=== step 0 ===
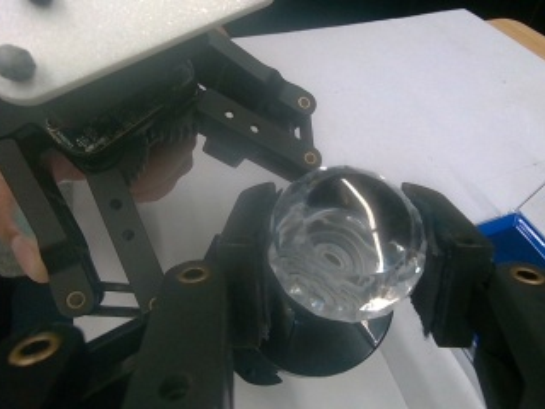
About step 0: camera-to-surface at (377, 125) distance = 31.7 centimetres
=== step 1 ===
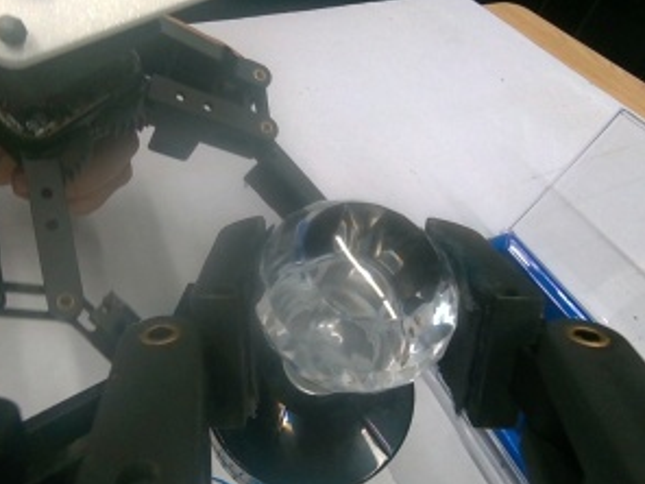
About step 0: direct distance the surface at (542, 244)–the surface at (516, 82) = 23.4 centimetres
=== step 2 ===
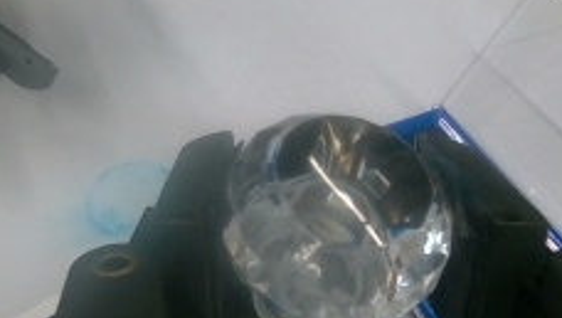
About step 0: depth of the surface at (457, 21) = 45.7 centimetres
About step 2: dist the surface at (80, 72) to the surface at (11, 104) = 4.2 centimetres
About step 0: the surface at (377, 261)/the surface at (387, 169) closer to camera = the surface at (377, 261)
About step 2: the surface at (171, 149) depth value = 27.9 centimetres
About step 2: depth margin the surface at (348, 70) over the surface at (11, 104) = 4.8 centimetres
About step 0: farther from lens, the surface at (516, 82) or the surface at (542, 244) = the surface at (516, 82)
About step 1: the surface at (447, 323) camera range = 8.1 centimetres
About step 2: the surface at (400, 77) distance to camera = 33.6 centimetres
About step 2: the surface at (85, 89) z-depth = 29.9 centimetres
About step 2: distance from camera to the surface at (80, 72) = 30.7 centimetres
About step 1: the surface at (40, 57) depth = 9.7 centimetres
